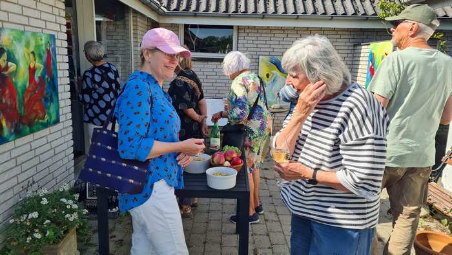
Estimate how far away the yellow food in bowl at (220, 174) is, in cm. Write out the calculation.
Edges: (212, 174), (228, 174)
Actual span ~ 12.6 cm
Span in the image = 228 - 212 = 16 px
Focal length ~ 320 px
Depth = focal length * actual span / span in the image = 320 * 12.6 / 16 = 252.0 cm
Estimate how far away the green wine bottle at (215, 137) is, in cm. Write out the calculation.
Edges: (216, 121), (215, 150)
Actual span ~ 30.1 cm
Span in the image = sqrt((216 - 215)**2 + (150 - 121)**2) = 29 px
Depth = focal length * actual span / span in the image = 320 * 30.1 / 29 = 332.1 cm
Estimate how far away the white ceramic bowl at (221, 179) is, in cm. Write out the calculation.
Edges: (205, 172), (237, 172)
Actual span ~ 24.6 cm
Span in the image = 237 - 205 = 32 px
Depth = focal length * actual span / span in the image = 320 * 24.6 / 32 = 246.0 cm
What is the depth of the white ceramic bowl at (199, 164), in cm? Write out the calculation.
Edges: (207, 154), (191, 173)
Actual span ~ 21.7 cm
Span in the image = sqrt((207 - 191)**2 + (173 - 154)**2) = 25 px
Depth = focal length * actual span / span in the image = 320 * 21.7 / 25 = 277.8 cm
